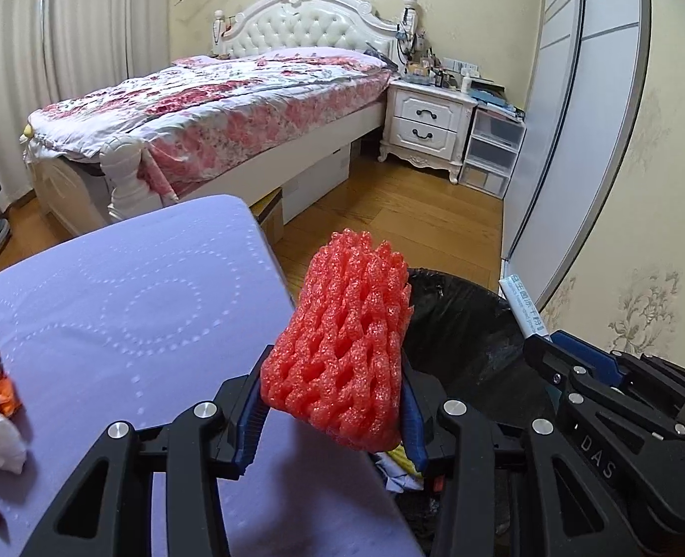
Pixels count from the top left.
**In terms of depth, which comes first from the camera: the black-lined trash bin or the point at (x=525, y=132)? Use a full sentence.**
Of the two, the black-lined trash bin and the point at (x=525, y=132), the one nearest the camera is the black-lined trash bin.

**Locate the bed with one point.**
(x=238, y=99)

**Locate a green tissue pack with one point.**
I can't find the green tissue pack in this picture.

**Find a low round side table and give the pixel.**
This image doesn't seem to have a low round side table in it.

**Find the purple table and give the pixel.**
(x=139, y=320)

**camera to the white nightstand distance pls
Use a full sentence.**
Seen from the camera, the white nightstand lies at a depth of 160.1 centimeters.

